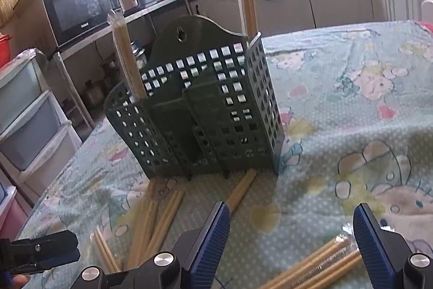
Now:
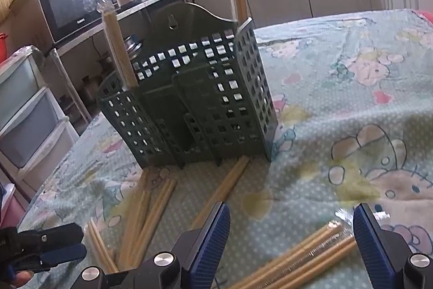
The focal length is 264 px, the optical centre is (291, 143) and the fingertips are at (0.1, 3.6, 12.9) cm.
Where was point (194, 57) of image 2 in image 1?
[203, 70]
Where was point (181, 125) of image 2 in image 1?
[189, 137]
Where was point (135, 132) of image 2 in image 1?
[143, 143]
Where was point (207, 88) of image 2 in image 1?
[217, 103]
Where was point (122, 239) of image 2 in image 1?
[130, 249]
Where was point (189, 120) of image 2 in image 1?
[198, 133]
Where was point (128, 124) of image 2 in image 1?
[135, 135]
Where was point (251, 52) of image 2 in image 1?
[260, 68]
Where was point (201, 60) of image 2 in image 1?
[210, 73]
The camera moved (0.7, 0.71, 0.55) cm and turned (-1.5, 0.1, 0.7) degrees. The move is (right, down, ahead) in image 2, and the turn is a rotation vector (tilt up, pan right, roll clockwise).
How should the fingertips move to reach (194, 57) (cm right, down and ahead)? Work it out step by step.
Same point in image 1: (203, 70)
Lens distortion: too large to triangulate
Depth ≈ 24.3 cm
Right of the camera ≈ -9.8 cm
Down from the camera ≈ -8.7 cm
From the fingertips = (right, down, depth) − fingertips = (-9.8, -8.7, 24.3) − (0.1, 3.6, 12.9) = (-9.9, -12.3, 11.4) cm
Between the fingers? no
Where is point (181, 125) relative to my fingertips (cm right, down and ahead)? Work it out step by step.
Same point in image 1: (189, 137)
Lens distortion: small
With the camera's turn undone = (189, 137) rotated by (1.5, -0.1, -0.7) degrees = (188, 131)
Shift in x = 188 − 181 = 7 px, too small to triangulate
Depth ≈ 24.9 cm
Right of the camera ≈ -11.1 cm
Down from the camera ≈ -1.8 cm
From the fingertips = (right, down, depth) − fingertips = (-11.1, -1.8, 24.9) − (0.1, 3.6, 12.9) = (-11.2, -5.4, 12.0) cm
Between the fingers? no
